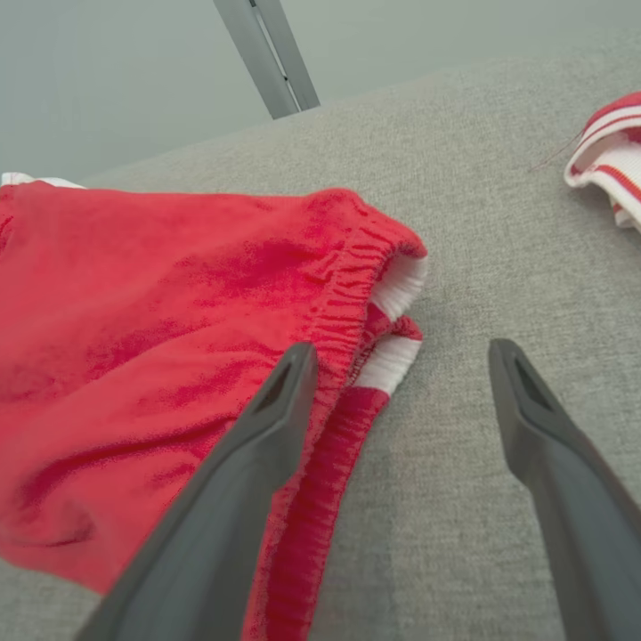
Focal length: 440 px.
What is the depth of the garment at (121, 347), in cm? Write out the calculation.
Real size ≈ 13.3 cm
Endpoints: (50, 571), (171, 194)
Size in pixels = √((171 - 50)² + (571 - 194)²) = 396 px
Distance = focal length × real size / size in pixels = 440 × 13.3 / 396 = 14.8 cm
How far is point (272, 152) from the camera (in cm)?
26.8
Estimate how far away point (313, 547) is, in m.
0.11
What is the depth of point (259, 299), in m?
0.14
